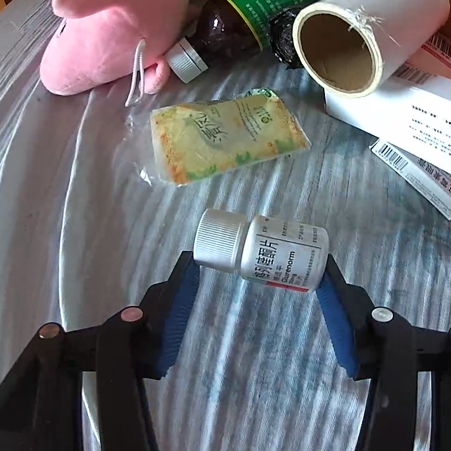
Query: Scanning the photo from left to right, which object comes up first: the pill bottle at [277, 253] or the pig plush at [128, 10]?
Result: the pig plush
Query: Cropping away the half of the image with the pig plush, which half would be kept, right or left?
Result: right
Query: If the screen darkens row by row starting at the bottom, which of the pig plush or the pill bottle at [277, 253] goes dark first?
Result: the pill bottle
